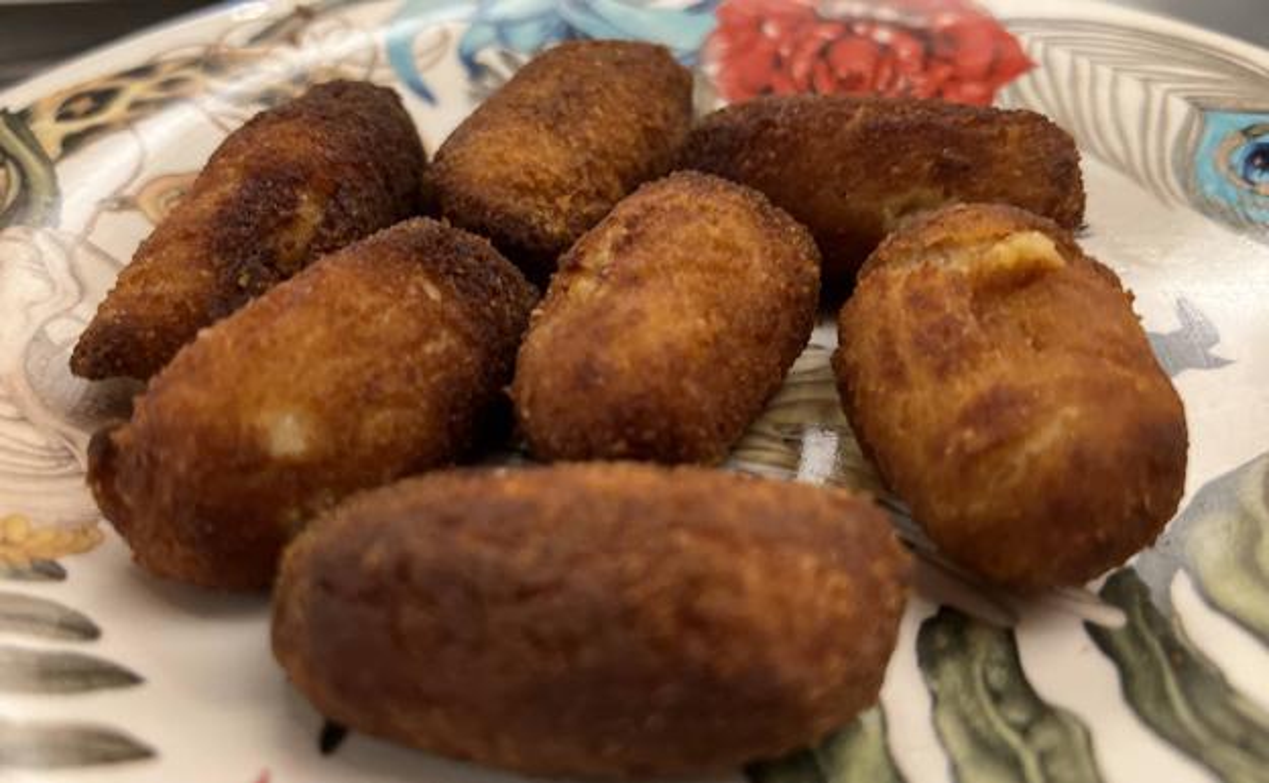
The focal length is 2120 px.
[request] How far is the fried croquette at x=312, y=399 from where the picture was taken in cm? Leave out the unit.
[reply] 26.6
